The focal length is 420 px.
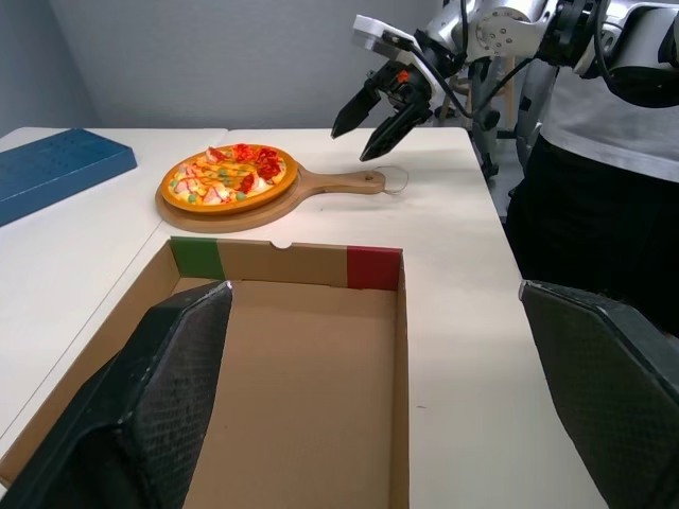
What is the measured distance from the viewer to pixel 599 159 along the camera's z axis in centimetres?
52.4

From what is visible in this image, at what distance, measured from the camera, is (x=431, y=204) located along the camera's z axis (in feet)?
1.681

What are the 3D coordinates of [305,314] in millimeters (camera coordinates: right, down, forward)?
(-34, 49, 368)

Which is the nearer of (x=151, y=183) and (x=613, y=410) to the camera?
(x=613, y=410)

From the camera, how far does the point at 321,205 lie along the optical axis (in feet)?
1.690

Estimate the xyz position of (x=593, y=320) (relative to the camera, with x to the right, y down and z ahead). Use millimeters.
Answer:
(44, 11, 74)

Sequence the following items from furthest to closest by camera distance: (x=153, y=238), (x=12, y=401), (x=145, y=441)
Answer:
1. (x=153, y=238)
2. (x=12, y=401)
3. (x=145, y=441)

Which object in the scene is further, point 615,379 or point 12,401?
point 12,401

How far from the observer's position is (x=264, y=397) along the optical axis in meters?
0.303

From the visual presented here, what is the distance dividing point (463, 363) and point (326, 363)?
0.352 feet

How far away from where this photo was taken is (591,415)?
0.075m

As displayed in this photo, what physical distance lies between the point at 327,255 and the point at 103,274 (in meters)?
0.238

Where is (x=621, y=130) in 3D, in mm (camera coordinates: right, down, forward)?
(322, -149, 486)

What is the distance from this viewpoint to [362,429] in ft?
0.932

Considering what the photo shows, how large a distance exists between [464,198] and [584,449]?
475mm

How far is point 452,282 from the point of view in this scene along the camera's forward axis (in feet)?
1.320

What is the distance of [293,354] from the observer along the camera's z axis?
0.334m

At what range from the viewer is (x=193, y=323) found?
75mm

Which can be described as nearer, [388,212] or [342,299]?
[342,299]

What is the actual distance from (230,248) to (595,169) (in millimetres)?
465

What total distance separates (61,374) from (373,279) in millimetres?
269

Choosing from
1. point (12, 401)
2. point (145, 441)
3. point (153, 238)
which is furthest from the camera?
point (153, 238)
